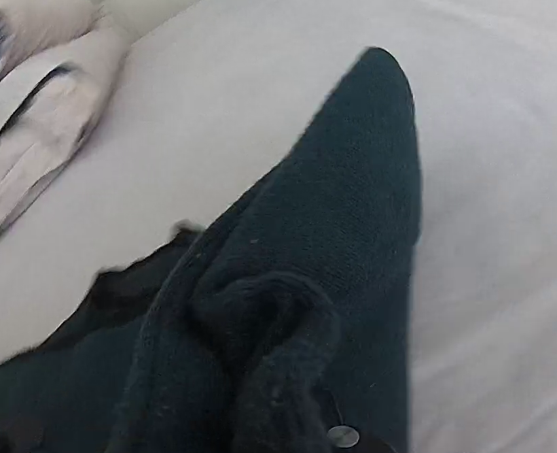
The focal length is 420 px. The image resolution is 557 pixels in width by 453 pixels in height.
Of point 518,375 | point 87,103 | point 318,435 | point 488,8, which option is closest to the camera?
point 318,435

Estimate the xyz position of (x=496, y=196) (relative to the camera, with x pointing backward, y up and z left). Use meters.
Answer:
(-0.191, 0.016, -0.109)

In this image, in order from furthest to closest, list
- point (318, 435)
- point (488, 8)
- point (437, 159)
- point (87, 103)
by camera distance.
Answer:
point (87, 103) → point (488, 8) → point (437, 159) → point (318, 435)

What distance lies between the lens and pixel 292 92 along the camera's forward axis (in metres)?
0.383

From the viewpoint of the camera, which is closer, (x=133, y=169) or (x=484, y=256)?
(x=484, y=256)

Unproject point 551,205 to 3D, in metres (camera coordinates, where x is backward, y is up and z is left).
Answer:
(-0.170, 0.011, -0.131)

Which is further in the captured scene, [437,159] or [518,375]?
[437,159]

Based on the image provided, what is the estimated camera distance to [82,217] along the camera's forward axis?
406 millimetres

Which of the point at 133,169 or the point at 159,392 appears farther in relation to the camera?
the point at 133,169

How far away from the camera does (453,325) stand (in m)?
0.154

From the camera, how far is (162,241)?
29.5 cm

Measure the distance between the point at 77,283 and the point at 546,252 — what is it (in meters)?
0.319

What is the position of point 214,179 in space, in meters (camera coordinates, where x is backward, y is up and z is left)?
(-0.326, 0.037, 0.050)

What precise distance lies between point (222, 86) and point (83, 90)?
0.228 metres

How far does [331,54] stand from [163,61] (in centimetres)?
47.2

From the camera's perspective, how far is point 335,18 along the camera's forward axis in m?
0.491

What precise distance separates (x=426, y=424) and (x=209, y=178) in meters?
0.253

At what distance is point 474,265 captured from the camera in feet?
0.555

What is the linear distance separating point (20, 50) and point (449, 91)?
0.664 m

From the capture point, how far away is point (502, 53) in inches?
11.06

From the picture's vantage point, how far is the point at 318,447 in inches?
2.86

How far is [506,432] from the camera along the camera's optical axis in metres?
0.113

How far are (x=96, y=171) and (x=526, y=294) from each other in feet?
1.596
